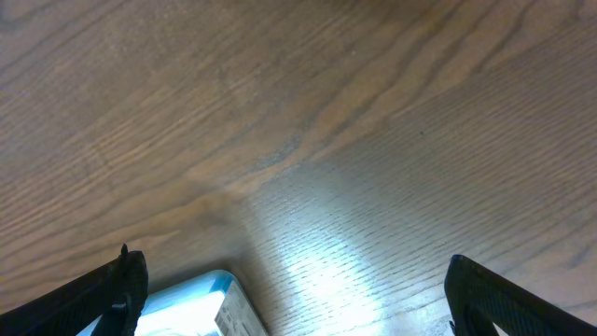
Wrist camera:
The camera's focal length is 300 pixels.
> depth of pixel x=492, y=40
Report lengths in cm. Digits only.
22
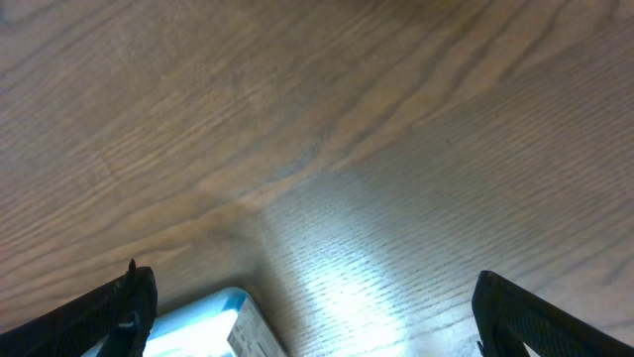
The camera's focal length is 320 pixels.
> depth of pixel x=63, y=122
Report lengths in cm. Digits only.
28
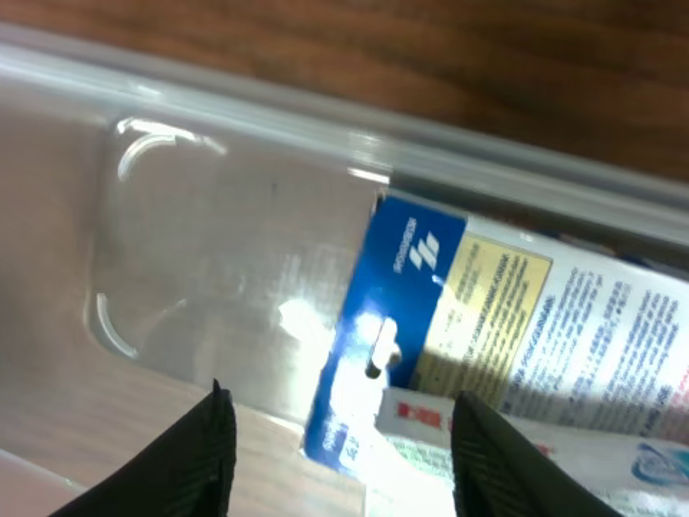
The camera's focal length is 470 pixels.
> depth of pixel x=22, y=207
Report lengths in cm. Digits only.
22
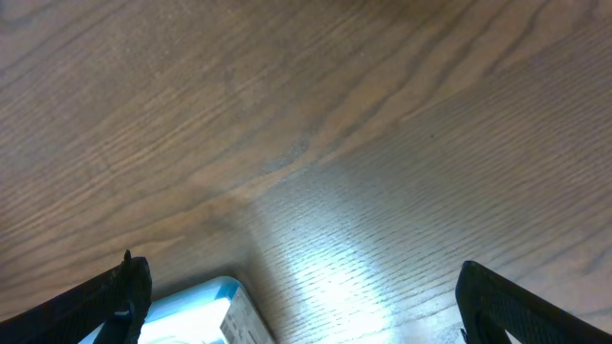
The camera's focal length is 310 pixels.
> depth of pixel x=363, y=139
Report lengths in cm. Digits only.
25
